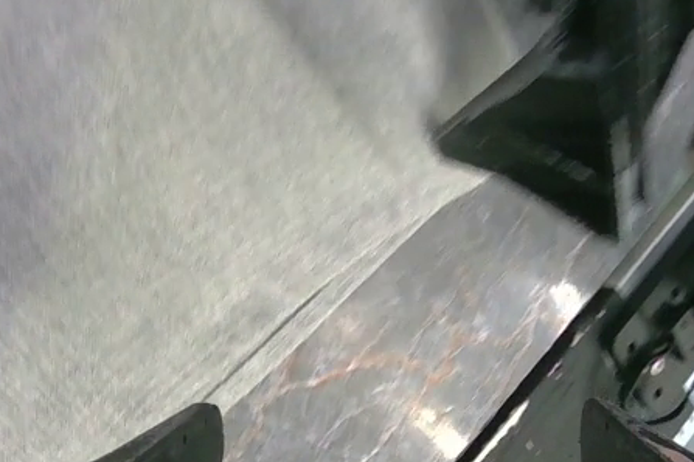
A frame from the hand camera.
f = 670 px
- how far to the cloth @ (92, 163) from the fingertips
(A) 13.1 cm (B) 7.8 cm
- A
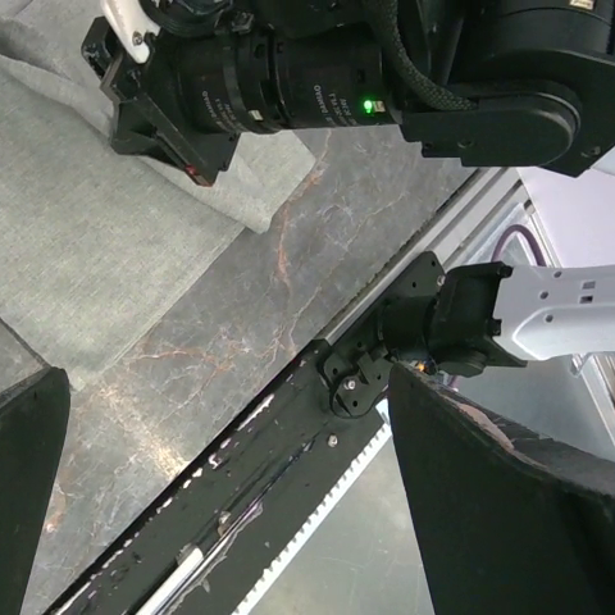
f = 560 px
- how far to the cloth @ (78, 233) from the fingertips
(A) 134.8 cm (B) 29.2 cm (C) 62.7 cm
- B
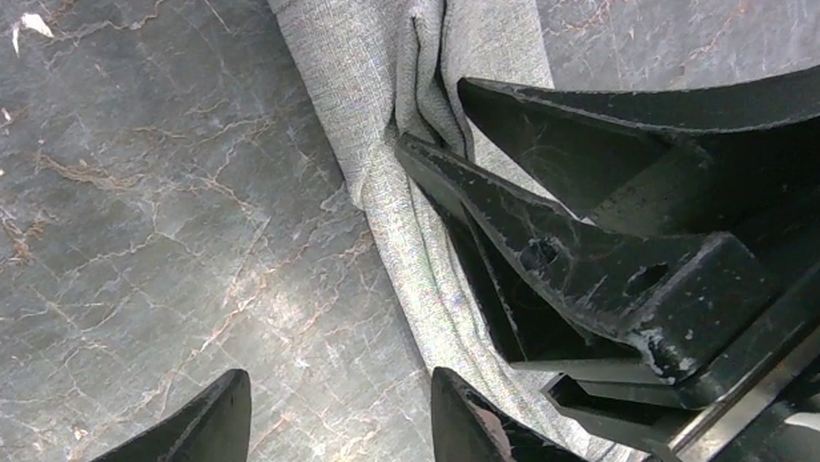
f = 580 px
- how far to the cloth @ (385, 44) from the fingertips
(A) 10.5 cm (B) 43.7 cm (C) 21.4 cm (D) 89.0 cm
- A
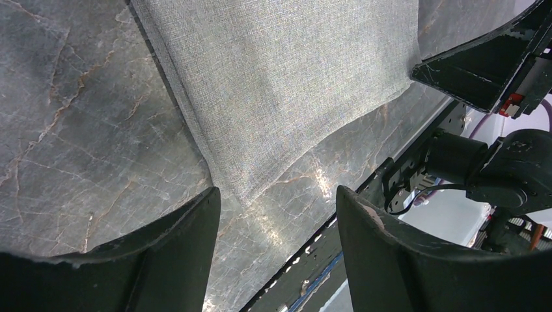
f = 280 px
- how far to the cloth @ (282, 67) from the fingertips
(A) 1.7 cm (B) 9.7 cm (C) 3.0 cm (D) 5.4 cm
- B
